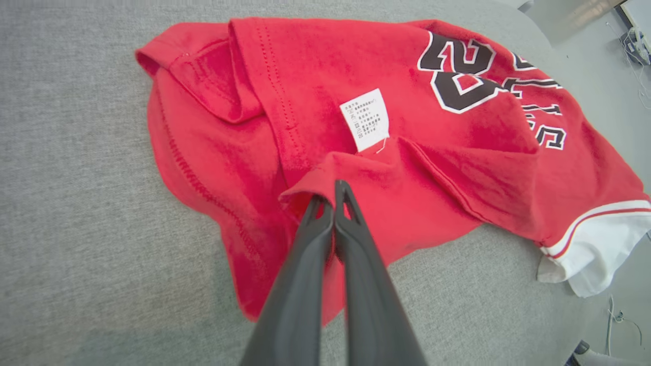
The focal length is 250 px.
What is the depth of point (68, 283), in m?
0.105
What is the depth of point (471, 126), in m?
0.195
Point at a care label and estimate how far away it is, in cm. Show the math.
Pixel: (365, 119)
Edge pixels: (358, 96), (377, 142)
Size in the image = sqrt((377 - 358)**2 + (142 - 96)**2) = 50 px
Real size ~ 3.1 cm
Distance from the camera = focal length * real size / size in the image = 250 * 3.1 / 50 = 15.5 cm
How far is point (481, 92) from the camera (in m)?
0.198
